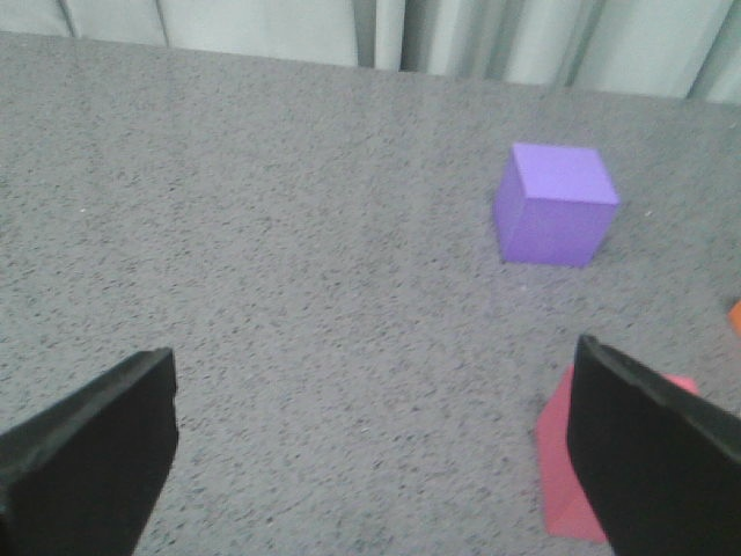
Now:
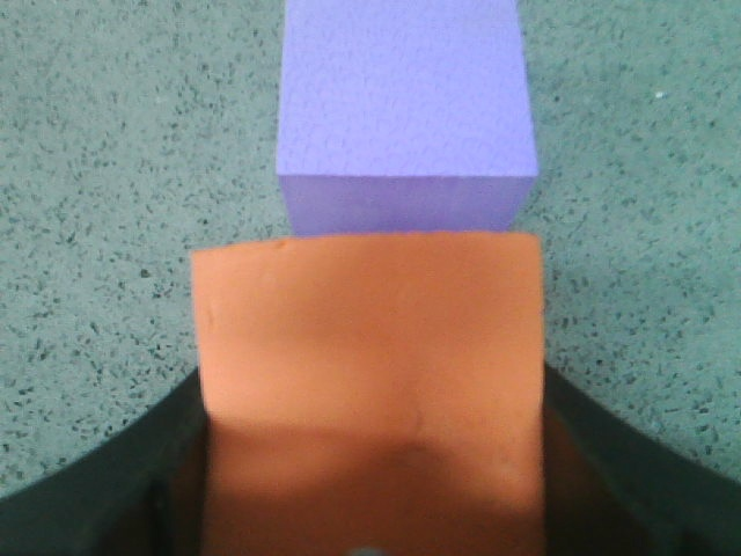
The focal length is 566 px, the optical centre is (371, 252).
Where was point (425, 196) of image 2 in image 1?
[575, 212]
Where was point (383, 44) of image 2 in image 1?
[553, 165]
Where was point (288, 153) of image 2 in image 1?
[529, 192]
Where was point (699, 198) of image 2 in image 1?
[674, 250]
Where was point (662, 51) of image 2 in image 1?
[646, 197]
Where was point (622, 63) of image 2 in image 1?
[629, 200]
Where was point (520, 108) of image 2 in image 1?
[607, 186]
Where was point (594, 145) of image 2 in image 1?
[623, 228]
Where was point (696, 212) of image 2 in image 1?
[674, 255]
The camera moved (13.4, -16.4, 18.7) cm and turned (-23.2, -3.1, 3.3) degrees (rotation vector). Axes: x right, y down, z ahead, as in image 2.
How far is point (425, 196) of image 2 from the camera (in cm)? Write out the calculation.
In image 1: (575, 212)
Lens distortion: small
Without the rotation = (575, 212) rotated by (23.2, 3.1, -3.3) degrees = (629, -59)
Shift in y = -59 - 196 = -255 px
Pixels from centre = -59 - 252 = -311 px
Depth = (focal length · move down - pixels from centre · move ahead) / shift = (566 · (-16.4) - (-311) · 18.7) / (-255) = (-9282.4 - (-5815.7)) / (-255) = -3466.7 / (-255) = 13.6 cm
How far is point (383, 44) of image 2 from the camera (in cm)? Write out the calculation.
In image 1: (553, 165)
Lens distortion: small
Without the rotation = (553, 165) rotated by (23.2, 3.1, -3.3) degrees = (609, -120)
Shift in x = 609 - 383 = 226 px
Pixels from centre = 609 - 371 = 238 px
Depth = (focal length · move right - pixels from centre · move ahead) / shift = (566 · 13.4 - 238 · 18.7) / 226 = (7584.4 - 4450.6) / 226 = 3133.8 / 226 = 13.9 cm
